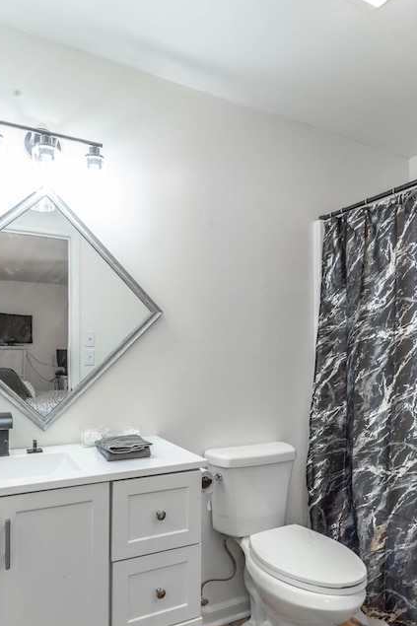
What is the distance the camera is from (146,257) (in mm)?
1894

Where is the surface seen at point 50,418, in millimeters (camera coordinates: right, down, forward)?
(-610, 413, 1624)

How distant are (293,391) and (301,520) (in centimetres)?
69

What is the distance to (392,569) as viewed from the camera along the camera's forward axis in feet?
5.73

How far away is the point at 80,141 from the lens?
1736 millimetres

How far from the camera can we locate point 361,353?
2.03 meters

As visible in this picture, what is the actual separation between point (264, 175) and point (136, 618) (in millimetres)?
1994

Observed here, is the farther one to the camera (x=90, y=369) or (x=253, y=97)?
(x=253, y=97)

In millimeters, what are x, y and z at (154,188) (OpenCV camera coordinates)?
(-239, -538, 1941)

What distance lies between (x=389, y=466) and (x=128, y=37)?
2075mm

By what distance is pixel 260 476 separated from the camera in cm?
189

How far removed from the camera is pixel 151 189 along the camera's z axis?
193 cm

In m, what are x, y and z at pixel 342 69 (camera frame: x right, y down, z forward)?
(0.58, -1.03, 1.93)

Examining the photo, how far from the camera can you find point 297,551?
1.61 metres

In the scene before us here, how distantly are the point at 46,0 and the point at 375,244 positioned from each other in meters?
1.61

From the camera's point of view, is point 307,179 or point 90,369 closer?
point 90,369

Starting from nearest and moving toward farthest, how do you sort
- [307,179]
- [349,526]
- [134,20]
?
[134,20] < [349,526] < [307,179]

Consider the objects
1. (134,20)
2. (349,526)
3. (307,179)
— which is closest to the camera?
(134,20)

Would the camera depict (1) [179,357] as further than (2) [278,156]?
No

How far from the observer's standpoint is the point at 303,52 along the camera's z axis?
183 cm

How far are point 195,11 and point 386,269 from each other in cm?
127

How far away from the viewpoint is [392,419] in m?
1.85

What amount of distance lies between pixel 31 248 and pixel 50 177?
29 centimetres
